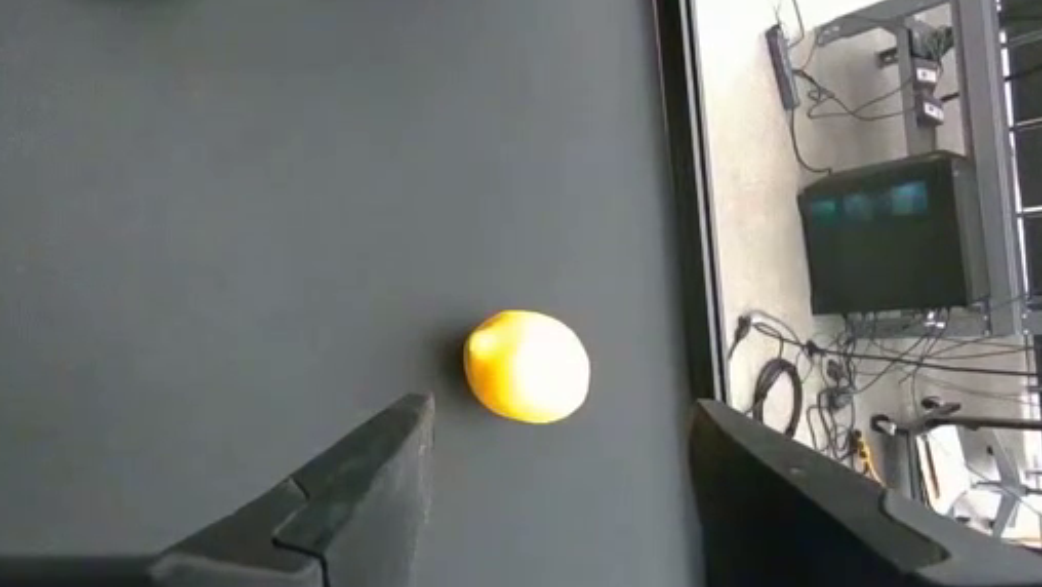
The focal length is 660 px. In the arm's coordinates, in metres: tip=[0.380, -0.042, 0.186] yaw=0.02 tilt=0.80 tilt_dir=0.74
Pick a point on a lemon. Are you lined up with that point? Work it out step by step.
Lemon: at (526, 354)
Where the gripper would land if lowered straight down: (233, 403)
Gap right in the image ≈ 0.117 m
Gap up in the image ≈ 0.023 m
Image right, in the arm's axes = (cos(yaw), sin(yaw)) = (cos(0.02), sin(0.02)) = (1.000, 0.020)
Image up, in the arm's axes = (-sin(yaw), cos(yaw)) = (-0.020, 1.000)
Move = gap right · image right + gap up · image up = 0.117 · (1.000, 0.020) + 0.023 · (-0.020, 1.000) = (0.117, 0.025) m
Target = tip + move = (0.380, -0.042) + (0.117, 0.025) = (0.497, -0.017) m
Distance to move = √(0.117² + 0.025²) = 0.120 m
Lined up (within 0.02 m)? 0.120 ≥ 0.02, so no
